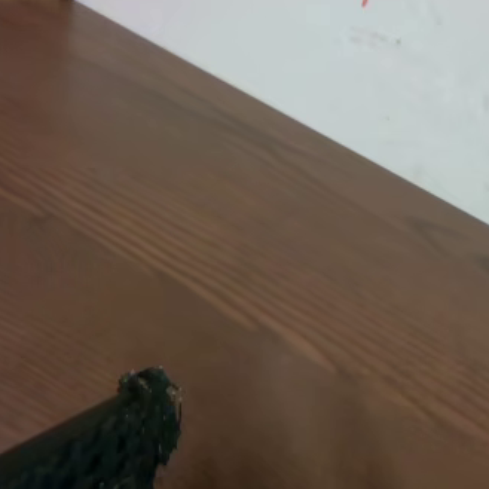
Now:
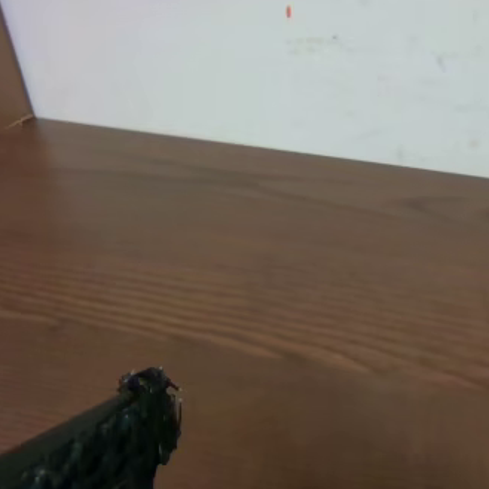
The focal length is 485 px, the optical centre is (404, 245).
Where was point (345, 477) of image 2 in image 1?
[288, 469]
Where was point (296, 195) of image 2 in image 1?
[309, 175]
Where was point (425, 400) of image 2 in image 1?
[382, 418]
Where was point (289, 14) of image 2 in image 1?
[364, 3]
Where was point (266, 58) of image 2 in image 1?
[327, 35]
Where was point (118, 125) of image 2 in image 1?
[155, 40]
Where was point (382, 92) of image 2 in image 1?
[423, 110]
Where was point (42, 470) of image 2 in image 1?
on the gripper
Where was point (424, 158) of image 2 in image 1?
[437, 184]
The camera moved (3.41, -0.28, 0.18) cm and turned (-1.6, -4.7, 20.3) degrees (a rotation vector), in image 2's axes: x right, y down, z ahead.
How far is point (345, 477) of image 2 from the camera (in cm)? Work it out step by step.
Same point in image 1: (288, 469)
Lens distortion: small
Corrected for the turn = (288, 469) rotated by (1.6, 4.7, -20.3) degrees = (410, 470)
Shift in x = 410 − 345 = 65 px
Pixels from centre = 410 − 404 = 6 px
Depth = (focal length × move right − pixels from centre × move ahead) ÷ shift = (485 × 3.41 − 6 × 0.18) ÷ 65 = (1653.85 − 1.08) ÷ 65 = 1652.77 ÷ 65 = 25.4 cm
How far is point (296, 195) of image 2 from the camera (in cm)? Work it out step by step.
Same point in image 1: (309, 175)
Lens distortion: small
Corrected for the turn = (309, 175) rotated by (1.6, 4.7, -20.3) degrees = (328, 193)
Shift in x = 328 − 296 = 32 px
Pixels from centre = 328 − 404 = -76 px
Depth = (focal length × move right − pixels from centre × move ahead) ÷ shift = (485 × 3.41 − (-76) × 0.18) ÷ 32 = (1653.85 − (-13.68)) ÷ 32 = 1667.53 ÷ 32 = 52.1 cm
